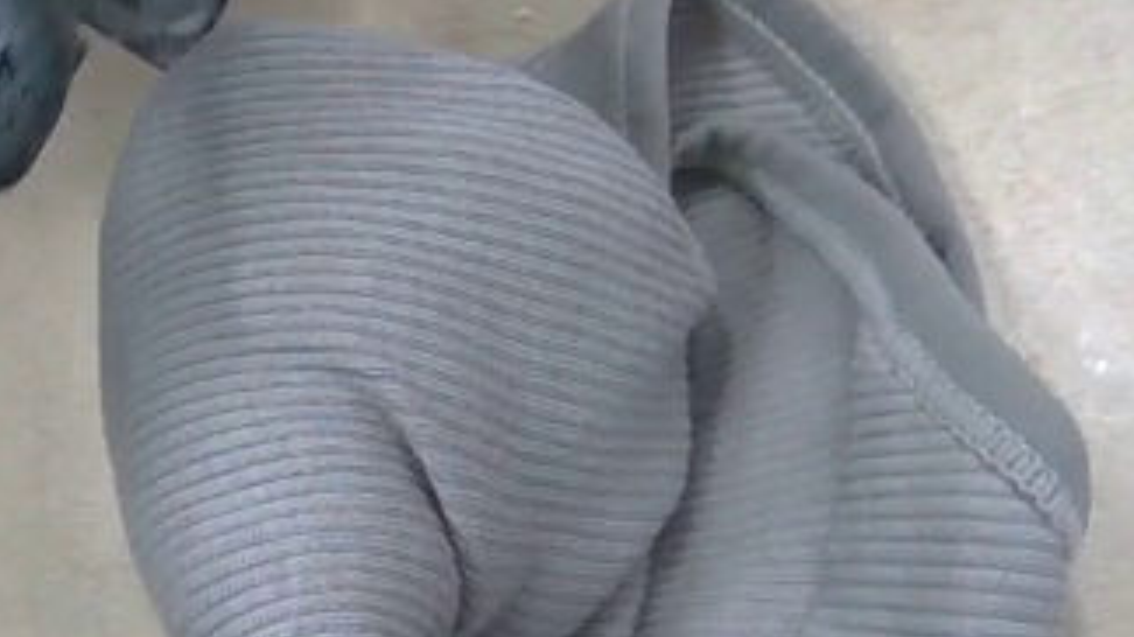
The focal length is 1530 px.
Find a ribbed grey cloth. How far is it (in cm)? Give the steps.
Pixel: (579, 411)
Edges: (113, 454), (1083, 454)
Span in the image = 1083 - 113 = 970 px
Physical span ≈ 8.3 cm
Distance = focal length · physical span / span in the image = 1530 · 8.3 / 970 = 13.1 cm
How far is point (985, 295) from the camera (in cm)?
15.7
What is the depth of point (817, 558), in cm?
14.0
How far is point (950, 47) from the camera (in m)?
0.17
